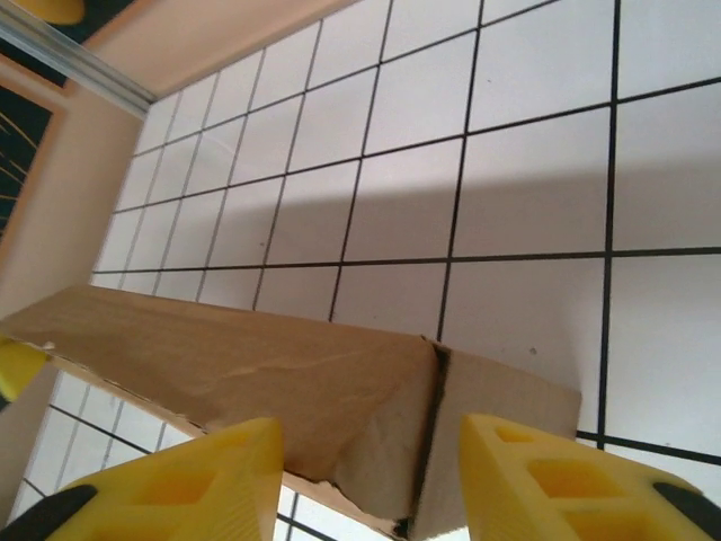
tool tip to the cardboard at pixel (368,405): 1.3 centimetres
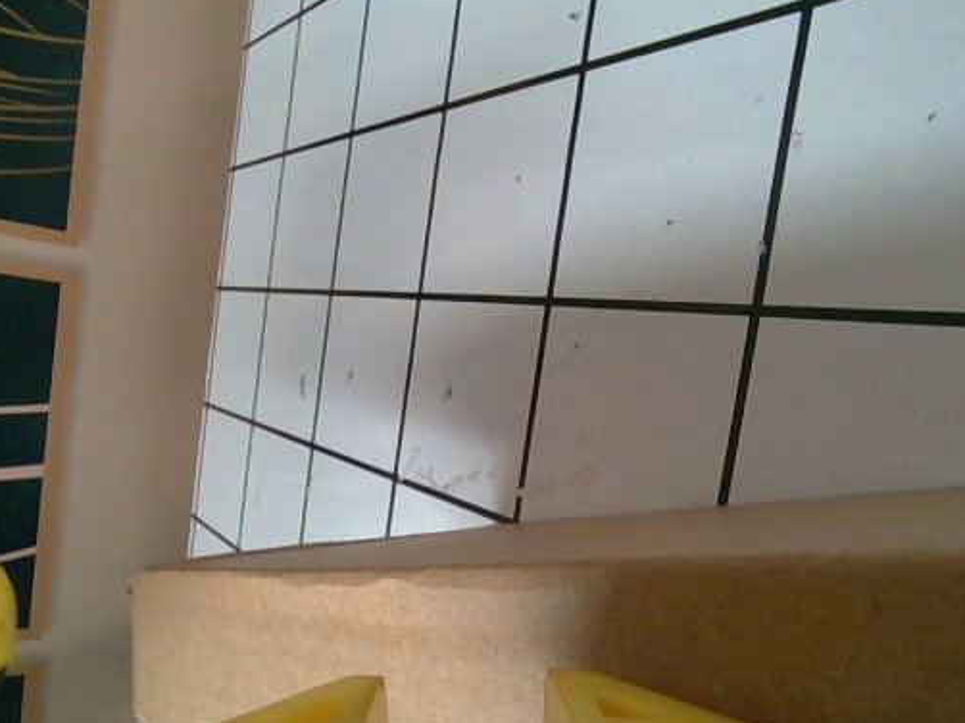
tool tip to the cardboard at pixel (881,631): 4.7 centimetres
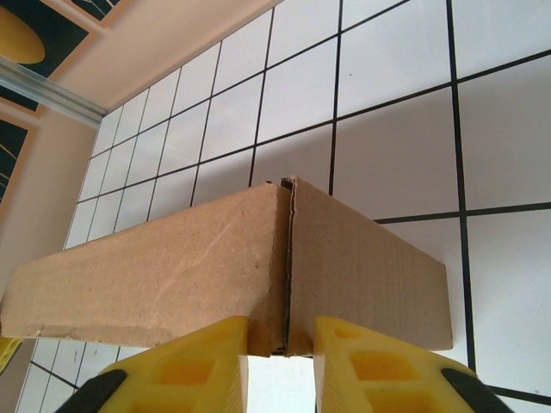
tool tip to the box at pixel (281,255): 2.2 centimetres
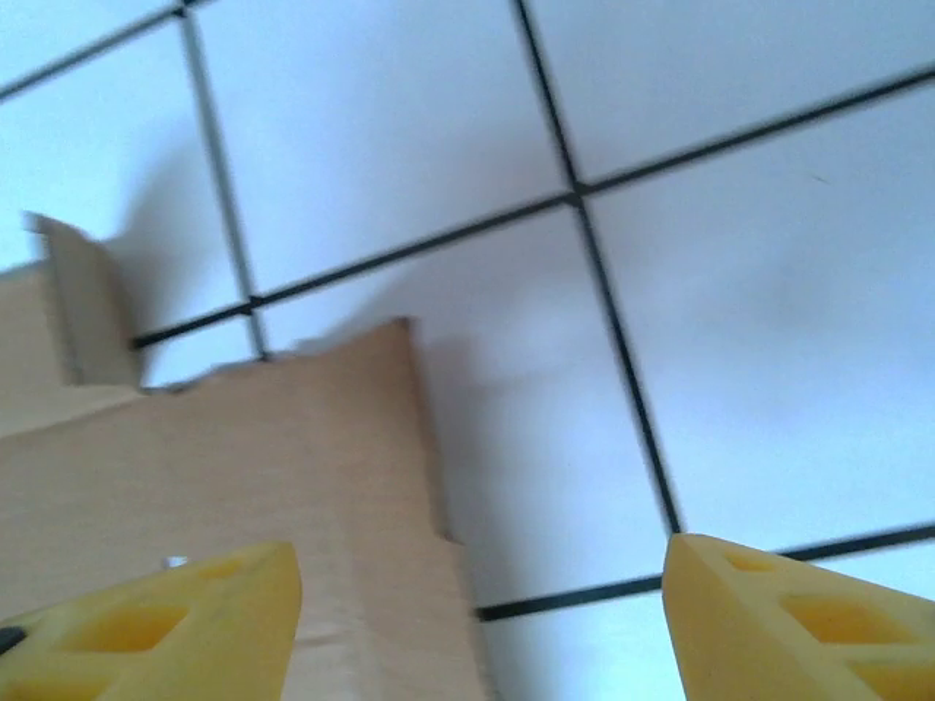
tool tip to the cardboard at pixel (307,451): 8.7 centimetres
